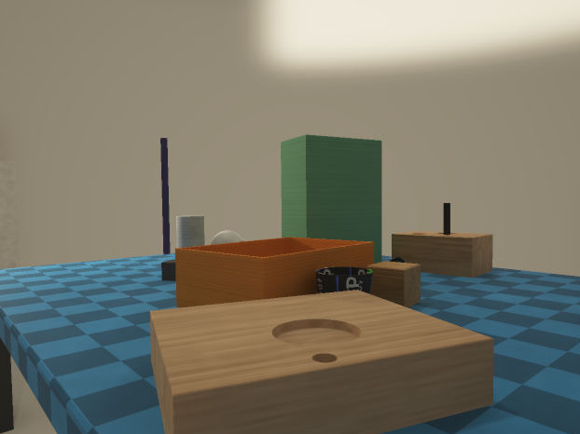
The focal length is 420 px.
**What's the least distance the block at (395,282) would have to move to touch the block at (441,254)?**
176 mm

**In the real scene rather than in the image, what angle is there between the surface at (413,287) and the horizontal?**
90 deg

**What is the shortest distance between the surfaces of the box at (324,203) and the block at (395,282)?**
124 mm

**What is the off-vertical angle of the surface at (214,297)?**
0 deg

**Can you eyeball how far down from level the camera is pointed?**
2 deg

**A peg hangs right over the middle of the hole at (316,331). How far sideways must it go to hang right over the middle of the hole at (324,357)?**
40 mm

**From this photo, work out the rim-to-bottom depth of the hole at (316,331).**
5 mm

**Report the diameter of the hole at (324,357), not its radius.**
11 mm

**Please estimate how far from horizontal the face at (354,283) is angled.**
84 deg

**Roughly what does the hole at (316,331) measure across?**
48 mm

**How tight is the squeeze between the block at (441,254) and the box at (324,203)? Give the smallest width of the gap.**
40 mm

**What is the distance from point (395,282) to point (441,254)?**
223 mm

